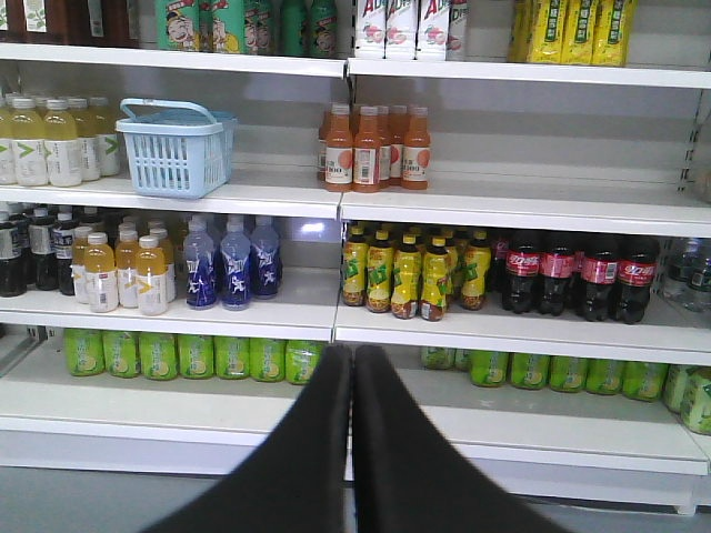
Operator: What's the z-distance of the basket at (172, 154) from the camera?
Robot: 1.13 m
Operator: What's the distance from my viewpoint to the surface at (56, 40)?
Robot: 1.16 m
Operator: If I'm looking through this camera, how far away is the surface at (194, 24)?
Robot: 1.11 m
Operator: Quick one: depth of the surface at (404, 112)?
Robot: 1.36 m
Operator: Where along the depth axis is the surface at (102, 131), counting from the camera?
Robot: 1.31 m
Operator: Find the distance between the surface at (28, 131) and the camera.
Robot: 1.17 m
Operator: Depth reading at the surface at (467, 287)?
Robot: 1.38 m
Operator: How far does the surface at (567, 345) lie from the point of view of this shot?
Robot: 1.26 m
